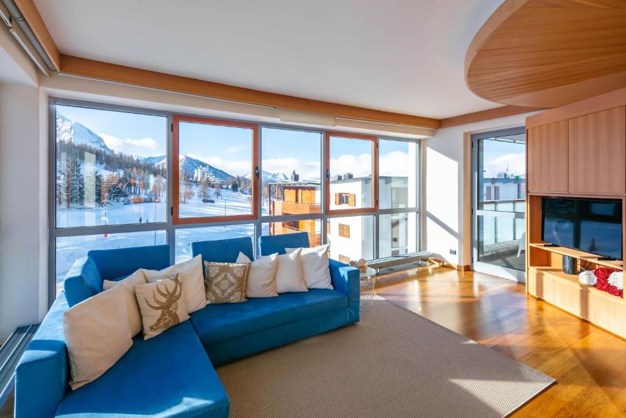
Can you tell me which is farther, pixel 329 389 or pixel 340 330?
pixel 340 330

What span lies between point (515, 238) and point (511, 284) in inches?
27.3

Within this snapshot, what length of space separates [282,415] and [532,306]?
3326mm

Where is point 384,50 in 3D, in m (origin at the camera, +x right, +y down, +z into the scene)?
(0.63, -1.39, 2.78)

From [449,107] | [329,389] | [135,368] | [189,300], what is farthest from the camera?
[449,107]

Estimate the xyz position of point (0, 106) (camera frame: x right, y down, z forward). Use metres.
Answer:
(-2.77, -0.90, 2.81)

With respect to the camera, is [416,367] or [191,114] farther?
[191,114]

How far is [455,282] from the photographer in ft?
15.5

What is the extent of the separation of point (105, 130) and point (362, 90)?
2983mm

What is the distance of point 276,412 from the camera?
2027 millimetres

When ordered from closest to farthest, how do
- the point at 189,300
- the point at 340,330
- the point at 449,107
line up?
the point at 189,300 < the point at 340,330 < the point at 449,107

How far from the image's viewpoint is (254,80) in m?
3.54

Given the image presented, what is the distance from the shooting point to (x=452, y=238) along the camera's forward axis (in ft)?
18.1

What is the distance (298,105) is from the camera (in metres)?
4.23

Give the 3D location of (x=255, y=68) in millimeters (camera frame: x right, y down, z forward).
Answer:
(-573, -1411, 3186)

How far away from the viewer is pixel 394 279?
4.91 meters

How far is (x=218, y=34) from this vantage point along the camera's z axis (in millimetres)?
2496

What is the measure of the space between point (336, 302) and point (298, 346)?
1.75 feet

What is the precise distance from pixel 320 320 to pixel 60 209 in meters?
2.92

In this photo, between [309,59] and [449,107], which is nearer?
[309,59]

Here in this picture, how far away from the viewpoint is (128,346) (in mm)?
2029

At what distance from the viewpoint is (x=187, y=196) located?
3.96 m

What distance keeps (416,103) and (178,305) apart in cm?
392
